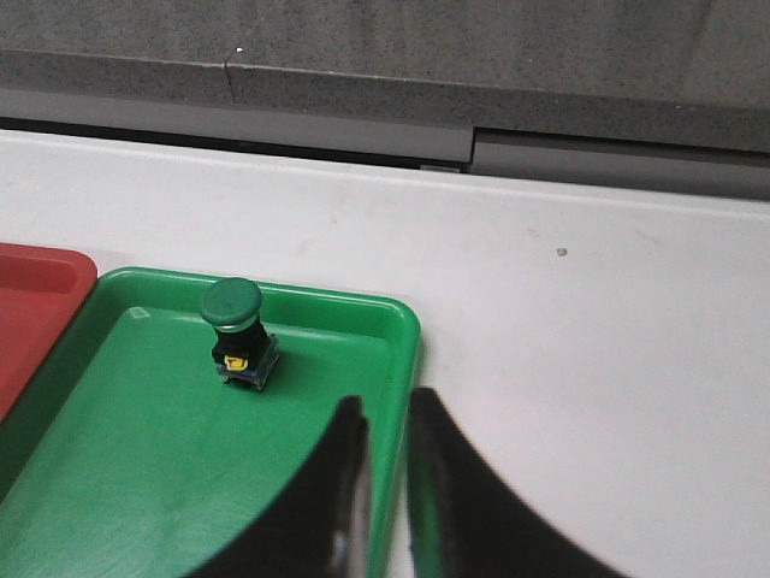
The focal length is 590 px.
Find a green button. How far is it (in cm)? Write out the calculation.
Position in the image: (238, 336)
Edge pixels: (215, 340), (265, 327)
Span in pixels = √((265 − 215)² + (340 − 327)²) = 52 px
Actual span ≈ 3.3 cm
Depth = focal length × actual span ÷ span in pixels = 590 × 3.3 ÷ 52 = 37.4 cm
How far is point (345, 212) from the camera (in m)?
0.538
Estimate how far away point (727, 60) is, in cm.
51.4
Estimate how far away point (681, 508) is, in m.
0.351
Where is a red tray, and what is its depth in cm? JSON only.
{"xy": [30, 313], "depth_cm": 46.2}
